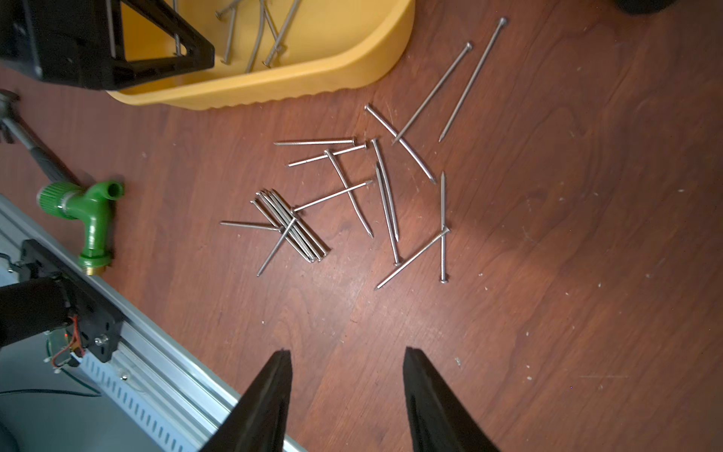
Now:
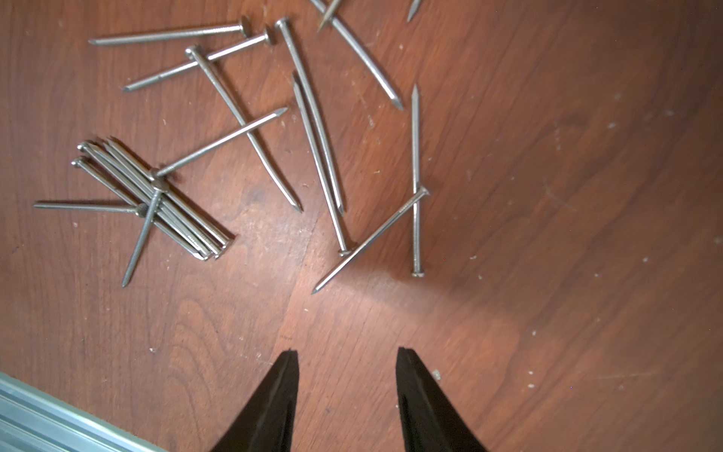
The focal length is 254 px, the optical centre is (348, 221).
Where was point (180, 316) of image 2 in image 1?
[287, 300]
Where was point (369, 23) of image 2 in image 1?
[418, 141]
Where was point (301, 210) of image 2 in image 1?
[372, 236]
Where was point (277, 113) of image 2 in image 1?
[366, 183]
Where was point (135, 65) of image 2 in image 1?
[294, 154]
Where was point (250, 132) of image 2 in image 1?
[349, 191]
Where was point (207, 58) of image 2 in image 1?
[332, 153]
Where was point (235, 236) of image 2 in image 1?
[330, 249]
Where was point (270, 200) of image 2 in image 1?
[355, 229]
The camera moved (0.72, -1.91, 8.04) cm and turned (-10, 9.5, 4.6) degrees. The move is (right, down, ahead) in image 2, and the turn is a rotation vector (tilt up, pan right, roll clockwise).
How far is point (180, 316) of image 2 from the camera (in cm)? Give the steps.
In image 1: (287, 300)
Lens distortion: small
With the camera's turn undone = (287, 300) rotated by (10, -9.5, -4.6) degrees = (249, 263)
Parallax in x = 249 - 180 = 69 px
Pixels from centre = 249 - 348 = -99 px
Depth = (focal length × move right - pixels from centre × move ahead) / parallax = (254 × 0.72 - (-99) × 8.04) / 69 = (182.88 - (-795.96)) / 69 = 978.84 / 69 = 14.2 cm
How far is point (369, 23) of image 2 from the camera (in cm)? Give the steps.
In image 1: (418, 141)
Lens distortion: small, but non-square pixels can throw off triangulation
Depth ≈ 9.3 cm
